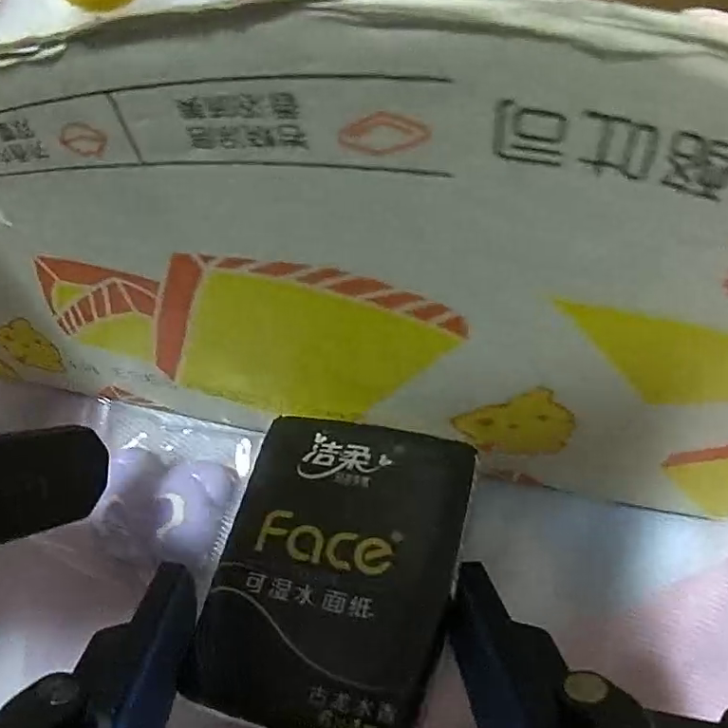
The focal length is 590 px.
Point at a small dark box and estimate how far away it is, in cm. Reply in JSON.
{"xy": [321, 628], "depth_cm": 9.8}
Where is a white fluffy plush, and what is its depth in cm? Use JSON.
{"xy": [30, 8], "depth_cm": 8.3}
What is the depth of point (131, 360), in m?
0.134
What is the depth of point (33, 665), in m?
0.130
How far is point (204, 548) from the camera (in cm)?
14.0
